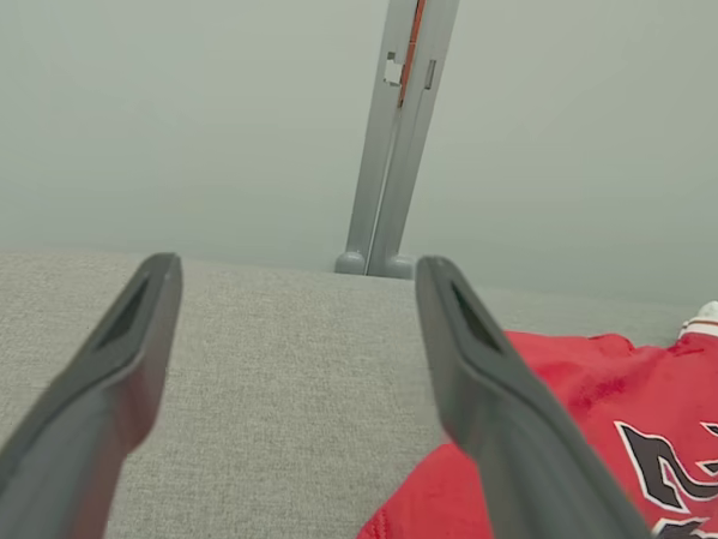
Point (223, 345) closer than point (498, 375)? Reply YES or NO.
NO.

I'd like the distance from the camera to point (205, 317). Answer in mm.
About 383 mm.

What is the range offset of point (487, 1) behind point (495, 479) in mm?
About 588 mm.

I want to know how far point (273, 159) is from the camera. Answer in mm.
About 721 mm.

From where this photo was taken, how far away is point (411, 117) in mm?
About 719 mm.

